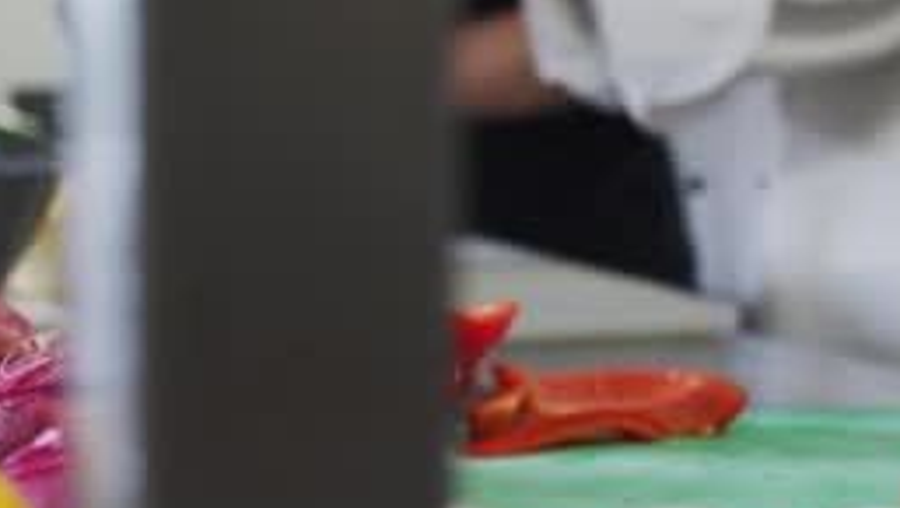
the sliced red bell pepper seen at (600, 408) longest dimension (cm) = 11
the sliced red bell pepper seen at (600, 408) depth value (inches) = 57
